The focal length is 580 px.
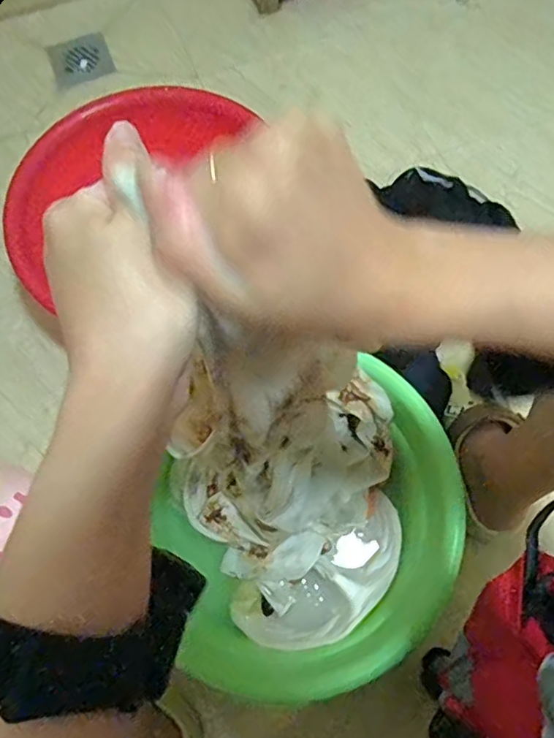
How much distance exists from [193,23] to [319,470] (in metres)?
0.80

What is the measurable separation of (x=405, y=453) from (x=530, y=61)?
706 mm

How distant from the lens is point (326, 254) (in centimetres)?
20.5

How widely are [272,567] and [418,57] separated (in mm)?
815

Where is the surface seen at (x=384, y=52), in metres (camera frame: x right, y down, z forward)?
(0.171, -0.503, 0.915)

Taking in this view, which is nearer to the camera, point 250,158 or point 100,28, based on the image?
point 250,158

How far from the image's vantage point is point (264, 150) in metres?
0.19

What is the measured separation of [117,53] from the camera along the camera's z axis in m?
0.95

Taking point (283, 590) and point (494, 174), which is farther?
point (494, 174)

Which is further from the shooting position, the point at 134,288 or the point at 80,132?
the point at 80,132

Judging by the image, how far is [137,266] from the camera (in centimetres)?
20.4

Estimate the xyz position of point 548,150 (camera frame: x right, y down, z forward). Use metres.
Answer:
(0.417, -0.335, 0.885)

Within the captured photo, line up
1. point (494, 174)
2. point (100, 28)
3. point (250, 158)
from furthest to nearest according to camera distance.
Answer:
point (100, 28) → point (494, 174) → point (250, 158)

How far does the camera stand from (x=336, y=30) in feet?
3.03

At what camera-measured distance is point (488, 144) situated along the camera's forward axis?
2.920ft

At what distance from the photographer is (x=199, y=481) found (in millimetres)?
657

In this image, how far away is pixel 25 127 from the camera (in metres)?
0.90

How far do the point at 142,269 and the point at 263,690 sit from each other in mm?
491

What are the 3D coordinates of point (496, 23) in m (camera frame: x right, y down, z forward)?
(0.367, -0.578, 0.963)

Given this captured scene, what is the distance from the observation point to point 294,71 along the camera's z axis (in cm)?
90.7

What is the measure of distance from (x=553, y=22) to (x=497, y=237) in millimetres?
961

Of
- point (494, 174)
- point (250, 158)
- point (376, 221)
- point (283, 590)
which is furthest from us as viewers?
point (494, 174)

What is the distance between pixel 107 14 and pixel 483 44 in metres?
0.62
